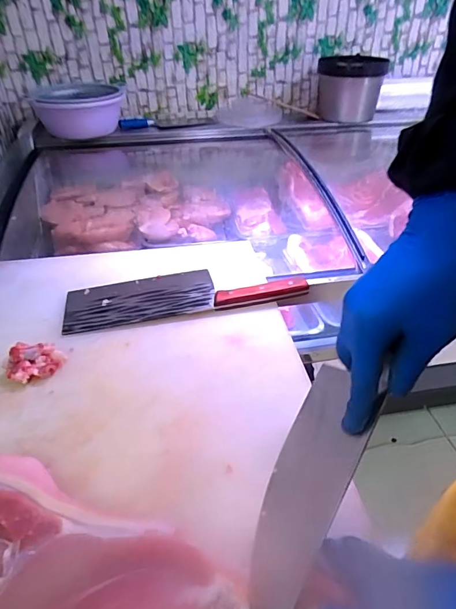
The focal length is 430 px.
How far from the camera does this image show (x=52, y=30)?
4.285 feet

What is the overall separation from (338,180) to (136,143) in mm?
668

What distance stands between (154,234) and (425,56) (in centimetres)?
120.1

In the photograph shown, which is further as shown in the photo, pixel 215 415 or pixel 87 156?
pixel 87 156

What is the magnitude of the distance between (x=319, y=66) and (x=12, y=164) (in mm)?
1027

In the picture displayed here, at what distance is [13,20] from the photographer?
126.5cm

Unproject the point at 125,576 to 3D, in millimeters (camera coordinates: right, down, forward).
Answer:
(-67, 178, 280)

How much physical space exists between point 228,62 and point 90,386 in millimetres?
1354

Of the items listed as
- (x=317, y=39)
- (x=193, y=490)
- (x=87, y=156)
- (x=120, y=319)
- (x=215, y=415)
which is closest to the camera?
(x=193, y=490)

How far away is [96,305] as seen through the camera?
0.586m

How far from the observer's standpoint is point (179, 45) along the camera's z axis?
139.9 centimetres

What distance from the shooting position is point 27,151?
1.250 meters

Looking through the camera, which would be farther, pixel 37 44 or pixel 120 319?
pixel 37 44

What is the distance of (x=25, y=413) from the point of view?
0.442 meters

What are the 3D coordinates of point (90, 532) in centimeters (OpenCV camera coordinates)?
(-9.8, 16.3, 30.5)

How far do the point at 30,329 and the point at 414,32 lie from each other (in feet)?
5.409

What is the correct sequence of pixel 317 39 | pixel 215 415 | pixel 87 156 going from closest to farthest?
pixel 215 415 → pixel 87 156 → pixel 317 39

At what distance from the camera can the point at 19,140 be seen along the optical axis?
1.232 meters

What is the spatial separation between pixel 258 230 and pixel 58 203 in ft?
2.005

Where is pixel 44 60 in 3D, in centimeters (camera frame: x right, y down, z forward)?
(-58.1, -77.1, 135.4)

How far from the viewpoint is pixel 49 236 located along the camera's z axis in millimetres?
1246

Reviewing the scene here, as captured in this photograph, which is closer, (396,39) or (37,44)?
(37,44)

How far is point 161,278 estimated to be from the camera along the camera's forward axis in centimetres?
63.8
